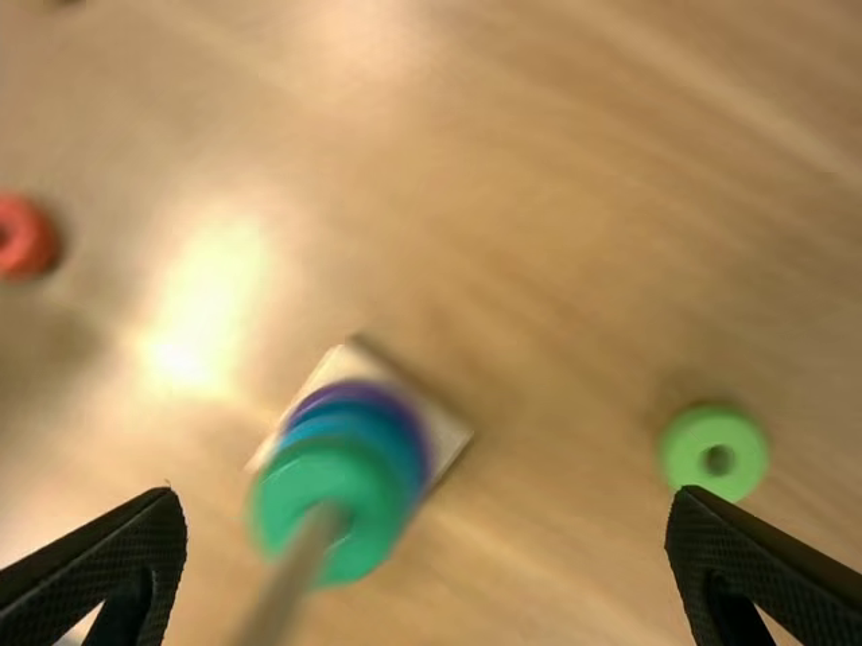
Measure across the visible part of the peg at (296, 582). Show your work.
True size ≈ 1.2 cm
Opposite edges: (274, 569), (310, 591)
Size in the image = √((310 − 274)² + (591 − 569)²) = 42 px
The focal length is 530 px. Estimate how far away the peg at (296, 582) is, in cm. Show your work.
Depth = focal length × true size / size in the image = 530 × 1.2 / 42 = 15.1 cm
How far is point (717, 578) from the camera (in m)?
0.080
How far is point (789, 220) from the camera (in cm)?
27.1
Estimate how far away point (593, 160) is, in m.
0.271
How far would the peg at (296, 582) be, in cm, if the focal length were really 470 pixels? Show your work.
Depth = focal length × true size / size in the image = 470 × 1.2 / 42 = 13.4 cm
